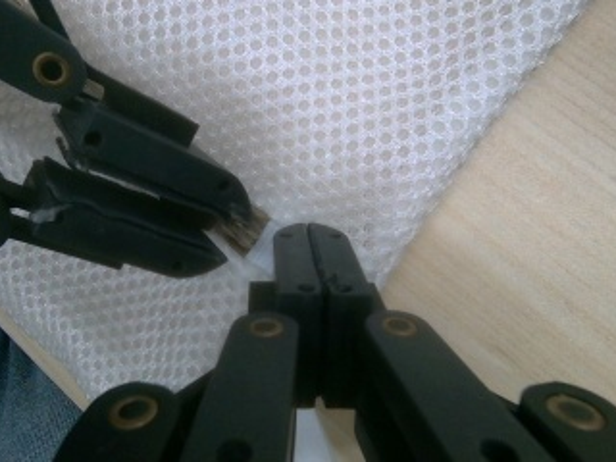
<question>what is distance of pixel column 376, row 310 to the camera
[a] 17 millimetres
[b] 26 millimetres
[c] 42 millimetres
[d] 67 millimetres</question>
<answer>[d]</answer>
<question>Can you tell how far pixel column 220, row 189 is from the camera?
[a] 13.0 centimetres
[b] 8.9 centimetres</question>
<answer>[b]</answer>
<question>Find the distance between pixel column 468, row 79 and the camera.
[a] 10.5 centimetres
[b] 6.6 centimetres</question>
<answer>[a]</answer>
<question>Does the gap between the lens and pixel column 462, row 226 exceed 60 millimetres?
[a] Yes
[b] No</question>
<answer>[a]</answer>
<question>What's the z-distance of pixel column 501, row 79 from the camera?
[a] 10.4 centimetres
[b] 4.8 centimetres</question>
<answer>[a]</answer>
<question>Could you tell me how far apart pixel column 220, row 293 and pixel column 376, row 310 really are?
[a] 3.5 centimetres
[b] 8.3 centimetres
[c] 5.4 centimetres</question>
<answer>[c]</answer>
